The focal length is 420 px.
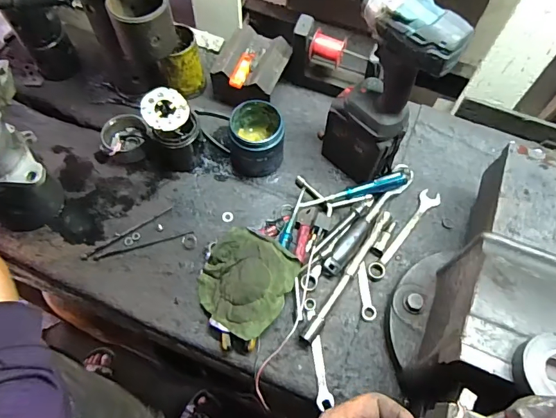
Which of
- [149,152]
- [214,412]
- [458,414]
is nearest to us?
[458,414]

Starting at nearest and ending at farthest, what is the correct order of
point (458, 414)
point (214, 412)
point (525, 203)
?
point (458, 414)
point (525, 203)
point (214, 412)

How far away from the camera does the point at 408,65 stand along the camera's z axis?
1.671 feet

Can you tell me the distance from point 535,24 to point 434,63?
0.395 meters

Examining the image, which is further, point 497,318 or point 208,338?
point 208,338

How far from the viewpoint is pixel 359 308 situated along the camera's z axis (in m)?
0.649

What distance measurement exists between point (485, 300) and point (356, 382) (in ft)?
0.896

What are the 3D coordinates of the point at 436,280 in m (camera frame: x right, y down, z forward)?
(0.239, 0.107, 0.635)

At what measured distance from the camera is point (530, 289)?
423 mm

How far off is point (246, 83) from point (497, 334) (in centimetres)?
55.7

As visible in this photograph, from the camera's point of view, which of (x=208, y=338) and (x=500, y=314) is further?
(x=208, y=338)

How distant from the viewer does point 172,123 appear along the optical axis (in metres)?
0.655

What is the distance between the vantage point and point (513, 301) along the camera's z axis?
40.5 centimetres

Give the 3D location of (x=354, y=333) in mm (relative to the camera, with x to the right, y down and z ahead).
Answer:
(116, 188, 635)

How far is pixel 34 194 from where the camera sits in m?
0.714

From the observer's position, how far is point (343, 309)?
65.0cm

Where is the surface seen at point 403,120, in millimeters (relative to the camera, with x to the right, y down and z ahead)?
(187, -132, 627)

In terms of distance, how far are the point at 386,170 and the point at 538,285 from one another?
330mm

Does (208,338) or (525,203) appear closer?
(525,203)

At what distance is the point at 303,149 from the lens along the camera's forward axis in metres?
0.788

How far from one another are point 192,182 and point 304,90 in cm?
29.0

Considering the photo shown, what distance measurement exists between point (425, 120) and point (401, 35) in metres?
0.364

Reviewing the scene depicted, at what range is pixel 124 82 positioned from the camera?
32.32 inches
